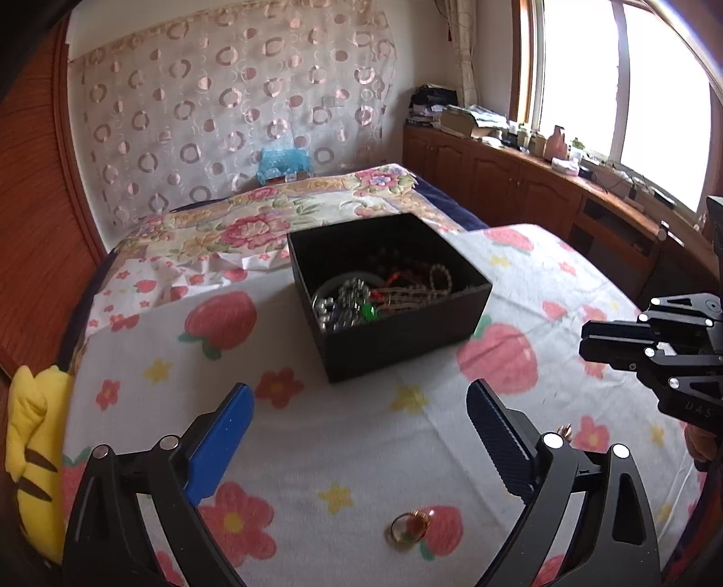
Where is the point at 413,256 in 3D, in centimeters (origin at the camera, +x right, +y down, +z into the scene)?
(5.2, -5.1, 27.4)

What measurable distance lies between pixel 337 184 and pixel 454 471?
4.229 feet

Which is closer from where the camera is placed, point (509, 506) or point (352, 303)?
point (509, 506)

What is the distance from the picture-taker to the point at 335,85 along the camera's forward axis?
1.475 meters

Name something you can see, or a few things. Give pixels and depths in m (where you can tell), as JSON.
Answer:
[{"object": "open black rectangular box", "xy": [407, 341], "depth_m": 0.187}, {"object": "gold ring", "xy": [409, 527]}, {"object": "floral bedspread", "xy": [253, 221], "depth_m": 0.998}]

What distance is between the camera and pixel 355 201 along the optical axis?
1105mm

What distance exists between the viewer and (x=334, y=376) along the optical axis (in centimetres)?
18.5

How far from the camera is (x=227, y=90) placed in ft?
4.026

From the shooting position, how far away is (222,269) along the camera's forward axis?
2.441 ft

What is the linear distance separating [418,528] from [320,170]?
2.124 m

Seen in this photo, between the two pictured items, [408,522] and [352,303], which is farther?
[352,303]

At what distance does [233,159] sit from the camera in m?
1.572

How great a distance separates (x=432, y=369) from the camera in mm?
201

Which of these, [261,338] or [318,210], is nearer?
[261,338]

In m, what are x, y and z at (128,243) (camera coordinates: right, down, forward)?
(-0.964, -0.263, 0.829)

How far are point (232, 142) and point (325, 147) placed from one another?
67.8 centimetres

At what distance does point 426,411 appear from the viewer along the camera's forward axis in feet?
0.576

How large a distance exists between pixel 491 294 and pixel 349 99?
1.975 metres
